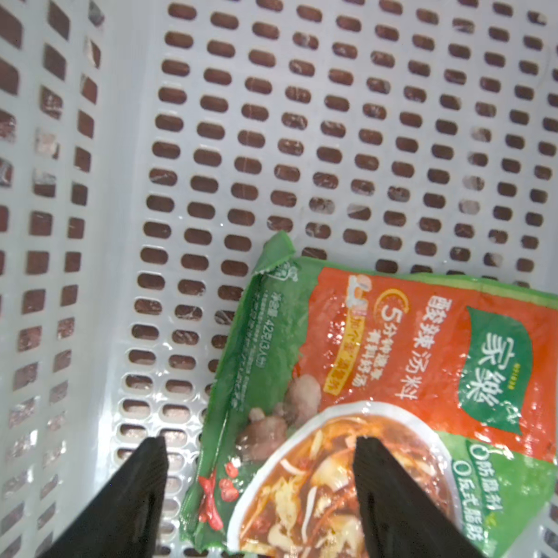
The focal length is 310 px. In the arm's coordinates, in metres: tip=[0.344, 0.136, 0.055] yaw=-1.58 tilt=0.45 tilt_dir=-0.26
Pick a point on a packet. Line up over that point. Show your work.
Packet: at (416, 361)
Going straight down, the gripper lands at: (251, 407)
Error right in the picture ≈ 0.070 m
Error up in the picture ≈ 0.016 m
Picture right, in the arm's axes = (cos(yaw), sin(yaw)) = (cos(-1.58), sin(-1.58)) = (-0.009, -1.000)
Picture up, in the arm's axes = (-sin(yaw), cos(yaw)) = (1.000, -0.009)
Move = error right × picture right + error up × picture up = 0.070 × (-0.009, -1.000) + 0.016 × (1.000, -0.009) = (0.015, -0.070) m
Target = tip + move = (0.344, 0.136) + (0.015, -0.070) = (0.359, 0.066) m
Length of the move = √(0.015² + (-0.070)²) = 0.072 m
Already lined up (within 0.02 m)? 0.072 ≥ 0.02, so no
